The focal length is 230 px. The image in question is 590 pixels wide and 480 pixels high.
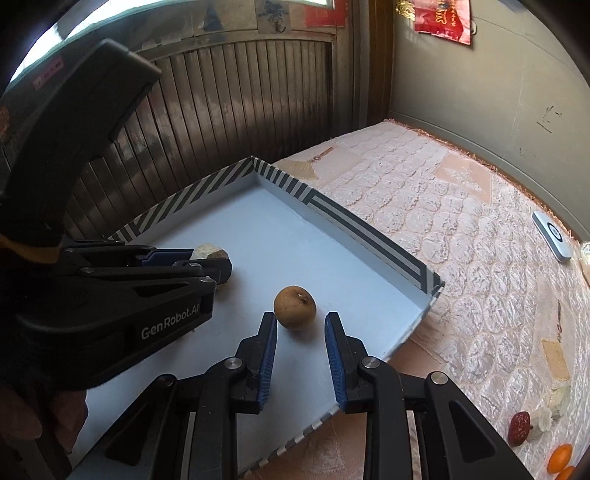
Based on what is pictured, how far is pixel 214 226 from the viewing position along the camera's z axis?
0.212 m

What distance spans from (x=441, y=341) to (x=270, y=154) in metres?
0.434

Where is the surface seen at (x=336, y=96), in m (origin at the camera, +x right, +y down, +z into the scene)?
(0.096, -0.398, 0.434)

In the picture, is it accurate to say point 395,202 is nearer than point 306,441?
No

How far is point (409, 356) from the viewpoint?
0.127 m

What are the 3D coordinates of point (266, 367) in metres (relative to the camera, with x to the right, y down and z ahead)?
(-0.012, 0.043, 0.085)

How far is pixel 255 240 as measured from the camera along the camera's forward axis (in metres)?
0.196

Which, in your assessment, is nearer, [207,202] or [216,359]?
[216,359]

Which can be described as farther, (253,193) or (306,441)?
(253,193)

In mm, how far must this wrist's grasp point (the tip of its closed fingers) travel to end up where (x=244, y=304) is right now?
49

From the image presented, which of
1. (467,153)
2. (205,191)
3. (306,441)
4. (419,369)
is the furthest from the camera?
(467,153)

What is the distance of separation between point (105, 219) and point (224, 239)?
0.223m

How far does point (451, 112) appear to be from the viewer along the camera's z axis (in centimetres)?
41.1

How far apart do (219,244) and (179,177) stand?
0.204 m

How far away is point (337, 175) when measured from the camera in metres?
0.263

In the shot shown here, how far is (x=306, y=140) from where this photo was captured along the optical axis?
0.475 metres

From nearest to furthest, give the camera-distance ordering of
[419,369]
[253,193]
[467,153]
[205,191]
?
[419,369] < [205,191] < [253,193] < [467,153]

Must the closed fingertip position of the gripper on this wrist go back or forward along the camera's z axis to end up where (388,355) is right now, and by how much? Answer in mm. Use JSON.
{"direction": "back", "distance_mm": 32}

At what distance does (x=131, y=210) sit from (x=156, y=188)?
0.052 meters

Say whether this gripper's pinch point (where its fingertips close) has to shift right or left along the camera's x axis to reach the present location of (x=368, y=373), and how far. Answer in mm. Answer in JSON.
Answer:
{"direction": "right", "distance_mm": 24}

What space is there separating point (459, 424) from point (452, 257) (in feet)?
0.563

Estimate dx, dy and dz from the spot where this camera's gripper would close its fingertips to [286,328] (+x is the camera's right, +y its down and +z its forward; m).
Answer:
(-0.007, 0.003, 0.004)

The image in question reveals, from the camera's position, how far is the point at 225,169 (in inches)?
8.48

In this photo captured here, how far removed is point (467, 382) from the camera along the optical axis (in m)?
0.108

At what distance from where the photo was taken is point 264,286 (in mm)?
167

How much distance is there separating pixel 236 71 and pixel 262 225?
0.941ft

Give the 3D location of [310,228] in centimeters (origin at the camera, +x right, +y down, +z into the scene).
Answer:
(1.2, -3.0, 20.1)
